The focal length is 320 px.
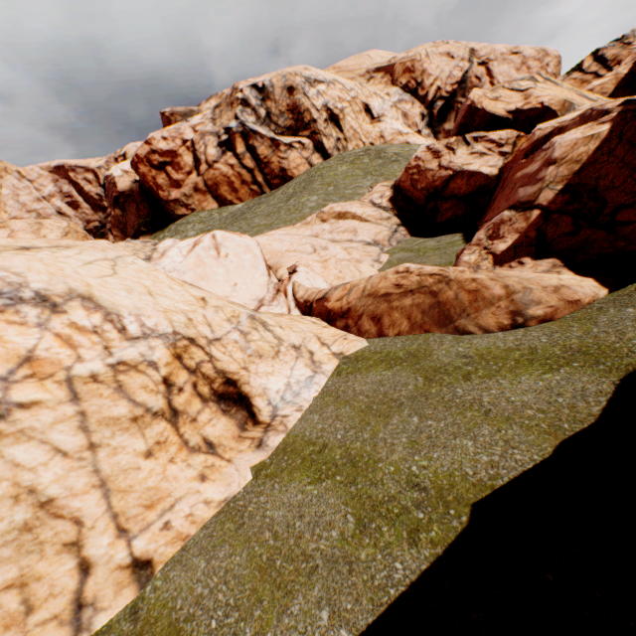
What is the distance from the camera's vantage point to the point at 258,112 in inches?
1623

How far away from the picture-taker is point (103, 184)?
57469mm

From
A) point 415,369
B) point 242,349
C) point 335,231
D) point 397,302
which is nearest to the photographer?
point 415,369

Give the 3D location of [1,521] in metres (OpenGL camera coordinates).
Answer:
(-4.21, -2.70, -4.23)

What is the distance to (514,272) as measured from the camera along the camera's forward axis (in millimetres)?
7738

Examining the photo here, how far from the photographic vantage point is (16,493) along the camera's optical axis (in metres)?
4.34

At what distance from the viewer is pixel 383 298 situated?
29.5 feet

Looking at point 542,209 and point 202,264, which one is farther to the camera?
point 202,264

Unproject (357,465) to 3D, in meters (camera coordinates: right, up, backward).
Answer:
(0.64, -2.41, -5.20)

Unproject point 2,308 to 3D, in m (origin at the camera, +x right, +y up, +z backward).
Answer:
(-4.93, 0.15, -4.97)

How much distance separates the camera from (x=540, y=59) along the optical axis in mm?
51812

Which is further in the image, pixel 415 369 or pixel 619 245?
pixel 619 245

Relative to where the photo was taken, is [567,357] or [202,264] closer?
[567,357]

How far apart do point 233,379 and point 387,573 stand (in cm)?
445

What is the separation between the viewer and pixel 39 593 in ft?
14.0

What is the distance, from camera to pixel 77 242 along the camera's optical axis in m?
7.68

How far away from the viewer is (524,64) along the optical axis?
170 ft

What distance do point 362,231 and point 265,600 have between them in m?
16.4

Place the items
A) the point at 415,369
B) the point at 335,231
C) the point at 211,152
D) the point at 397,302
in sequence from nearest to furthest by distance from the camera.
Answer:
the point at 415,369 → the point at 397,302 → the point at 335,231 → the point at 211,152

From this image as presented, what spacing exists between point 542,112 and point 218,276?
18.2 m

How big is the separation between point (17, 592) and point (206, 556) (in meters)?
2.36

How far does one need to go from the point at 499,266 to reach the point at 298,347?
6.35 meters

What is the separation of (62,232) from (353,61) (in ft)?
188
